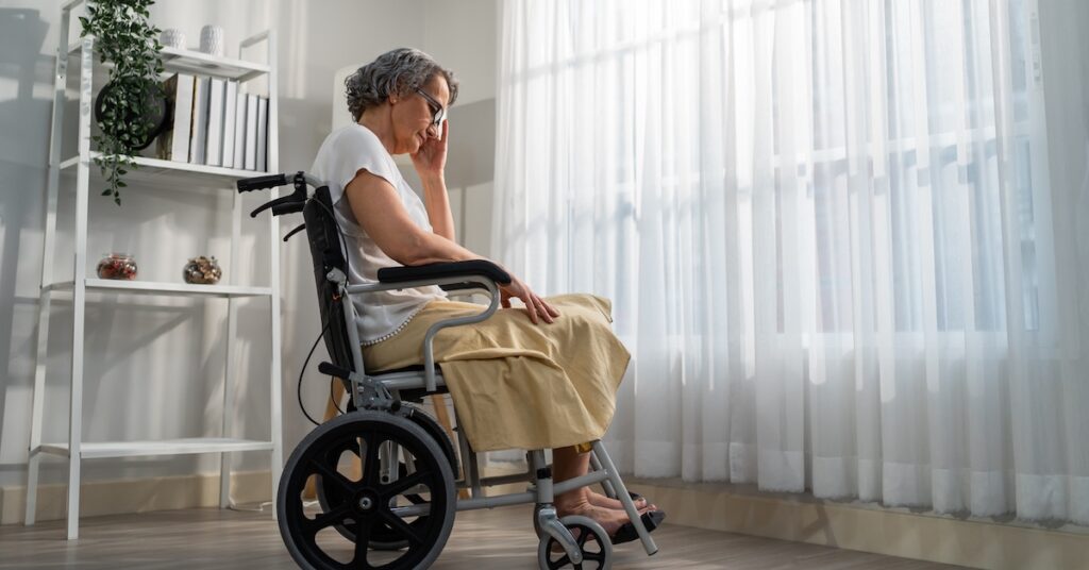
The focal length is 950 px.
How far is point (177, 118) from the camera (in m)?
2.846
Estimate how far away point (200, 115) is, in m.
2.881
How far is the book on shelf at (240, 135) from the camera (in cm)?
296.9
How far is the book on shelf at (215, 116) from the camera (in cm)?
290.6
